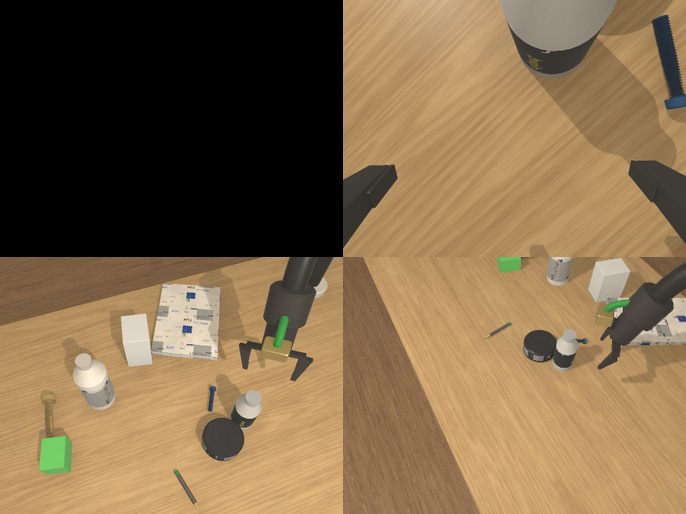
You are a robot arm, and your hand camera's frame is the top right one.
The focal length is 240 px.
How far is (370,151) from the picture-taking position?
0.194 metres

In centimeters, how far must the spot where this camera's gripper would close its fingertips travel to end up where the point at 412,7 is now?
16.7

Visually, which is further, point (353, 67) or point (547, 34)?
point (353, 67)

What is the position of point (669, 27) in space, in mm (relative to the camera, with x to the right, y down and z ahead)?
(100, -65, 153)

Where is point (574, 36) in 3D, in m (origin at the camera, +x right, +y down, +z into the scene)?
(0.024, -0.037, 0.095)

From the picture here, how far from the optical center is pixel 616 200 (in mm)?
170

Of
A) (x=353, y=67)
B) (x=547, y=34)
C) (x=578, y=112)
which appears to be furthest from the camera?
(x=353, y=67)

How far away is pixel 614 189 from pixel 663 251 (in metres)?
0.055

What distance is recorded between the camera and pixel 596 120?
0.559 feet

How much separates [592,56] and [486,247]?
163mm

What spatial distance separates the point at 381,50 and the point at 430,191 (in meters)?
0.119

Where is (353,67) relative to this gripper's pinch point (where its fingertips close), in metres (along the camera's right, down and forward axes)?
(-0.131, -0.064, 0.106)

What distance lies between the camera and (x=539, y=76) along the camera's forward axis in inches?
6.85

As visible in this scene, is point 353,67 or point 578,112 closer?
point 578,112

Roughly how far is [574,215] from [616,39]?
0.428 ft

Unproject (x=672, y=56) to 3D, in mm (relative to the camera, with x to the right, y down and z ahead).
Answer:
(102, -47, 152)

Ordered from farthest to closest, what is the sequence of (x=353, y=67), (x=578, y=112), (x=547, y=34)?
(x=353, y=67) → (x=578, y=112) → (x=547, y=34)

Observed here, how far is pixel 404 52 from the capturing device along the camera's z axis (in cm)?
18.8

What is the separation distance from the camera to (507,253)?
18.1cm

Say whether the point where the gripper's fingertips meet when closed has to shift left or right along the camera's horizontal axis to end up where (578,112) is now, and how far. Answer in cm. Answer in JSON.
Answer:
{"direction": "right", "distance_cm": 4.7}

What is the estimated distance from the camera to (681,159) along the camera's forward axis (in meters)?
0.164

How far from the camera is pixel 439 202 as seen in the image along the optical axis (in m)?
0.187

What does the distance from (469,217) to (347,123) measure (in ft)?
0.412

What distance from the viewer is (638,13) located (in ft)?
0.543
